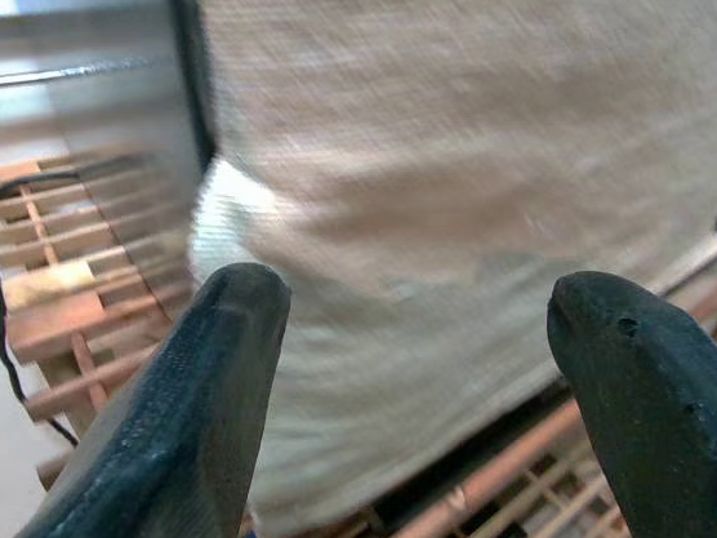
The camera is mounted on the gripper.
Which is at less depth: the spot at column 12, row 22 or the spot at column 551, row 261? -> The spot at column 551, row 261 is in front.
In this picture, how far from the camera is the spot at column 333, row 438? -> 18.1 centimetres from the camera.
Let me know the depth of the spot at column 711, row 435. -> Estimated at 5.7 centimetres.
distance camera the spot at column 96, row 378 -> Its depth is about 28.6 centimetres.
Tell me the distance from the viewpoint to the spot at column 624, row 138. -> The camera is 18.8 centimetres from the spot at column 624, row 138.
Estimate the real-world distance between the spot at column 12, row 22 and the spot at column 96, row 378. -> Roughly 36.6 centimetres in a straight line.
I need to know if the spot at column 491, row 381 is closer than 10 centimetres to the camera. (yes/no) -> no
